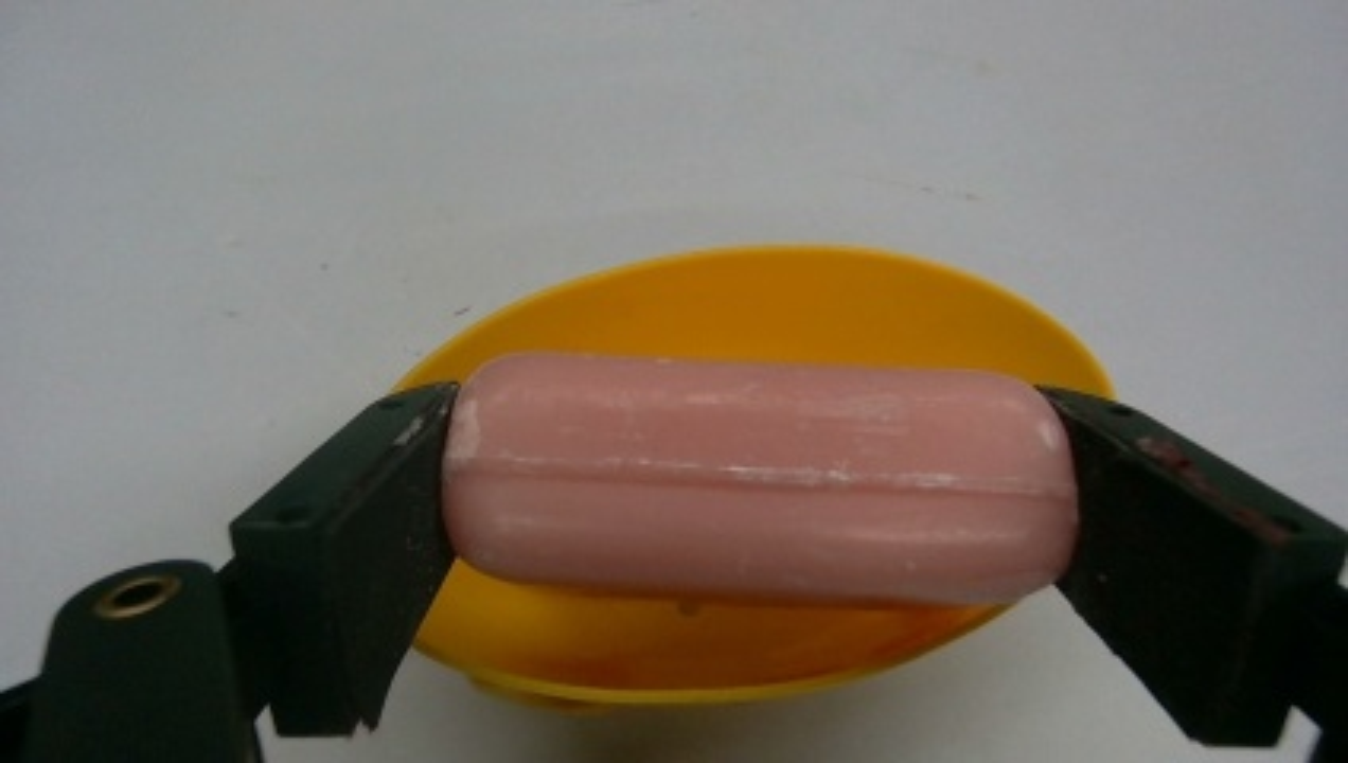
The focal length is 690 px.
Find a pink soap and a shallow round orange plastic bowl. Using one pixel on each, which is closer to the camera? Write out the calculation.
Pink soap: at (685, 478), depth ≈ 7.5 cm
Shallow round orange plastic bowl: at (751, 303), depth ≈ 13.4 cm
Comparison: 7.5 < 13.4
Answer: pink soap
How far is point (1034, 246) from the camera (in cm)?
20.6
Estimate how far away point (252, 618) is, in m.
0.064
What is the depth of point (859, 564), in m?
0.075
